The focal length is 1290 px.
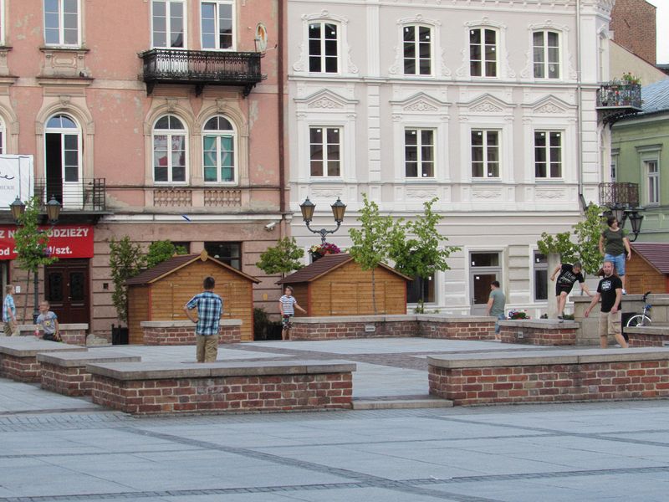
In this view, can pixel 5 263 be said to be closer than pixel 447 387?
No

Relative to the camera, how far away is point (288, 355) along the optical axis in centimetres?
2512

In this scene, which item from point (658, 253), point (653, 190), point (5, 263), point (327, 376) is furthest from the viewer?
point (653, 190)

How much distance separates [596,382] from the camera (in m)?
17.2

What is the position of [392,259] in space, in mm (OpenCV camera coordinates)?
(1671, 252, 37094)

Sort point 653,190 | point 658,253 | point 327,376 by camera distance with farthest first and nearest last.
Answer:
point 653,190
point 658,253
point 327,376

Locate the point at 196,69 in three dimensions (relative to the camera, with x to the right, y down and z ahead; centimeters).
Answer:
(-427, -562, 4003)

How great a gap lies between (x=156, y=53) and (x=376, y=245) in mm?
9665

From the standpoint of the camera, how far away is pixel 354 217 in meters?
42.1

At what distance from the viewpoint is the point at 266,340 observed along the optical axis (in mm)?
34750

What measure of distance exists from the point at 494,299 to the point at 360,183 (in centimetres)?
1119

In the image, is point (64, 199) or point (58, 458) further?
point (64, 199)

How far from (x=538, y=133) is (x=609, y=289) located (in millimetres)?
24853

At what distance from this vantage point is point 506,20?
4491 centimetres

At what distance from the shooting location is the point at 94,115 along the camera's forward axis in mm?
39688

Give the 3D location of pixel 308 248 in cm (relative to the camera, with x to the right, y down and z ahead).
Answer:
(-83, -9, 4188)

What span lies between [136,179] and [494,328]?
45.2ft

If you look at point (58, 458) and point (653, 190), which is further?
point (653, 190)

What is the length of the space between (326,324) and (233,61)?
460 inches

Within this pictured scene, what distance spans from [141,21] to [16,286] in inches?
358

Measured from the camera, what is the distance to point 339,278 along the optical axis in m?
35.2

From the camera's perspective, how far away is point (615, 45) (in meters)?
57.7

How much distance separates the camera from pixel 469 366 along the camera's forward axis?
16.5 meters
